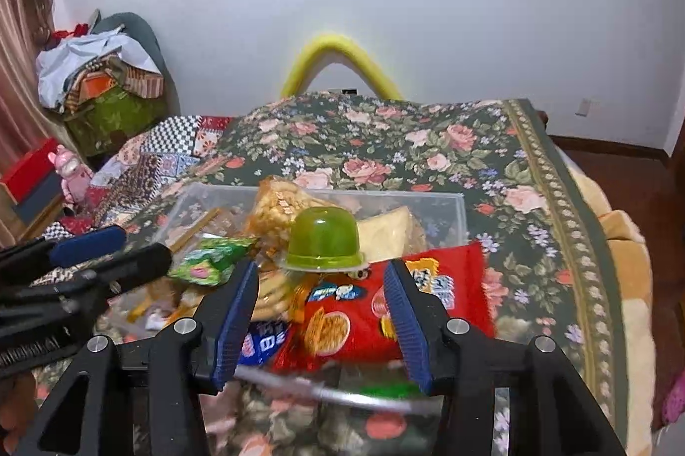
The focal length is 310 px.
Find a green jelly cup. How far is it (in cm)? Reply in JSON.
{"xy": [322, 241], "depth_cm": 18.7}
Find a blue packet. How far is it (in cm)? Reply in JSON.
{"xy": [266, 341], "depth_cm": 18.4}
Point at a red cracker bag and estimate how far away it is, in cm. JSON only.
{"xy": [357, 316], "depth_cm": 14.9}
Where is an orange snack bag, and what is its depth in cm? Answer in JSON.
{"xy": [277, 206], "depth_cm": 22.3}
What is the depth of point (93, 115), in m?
1.15
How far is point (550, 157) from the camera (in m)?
0.34
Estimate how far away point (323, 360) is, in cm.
14.5
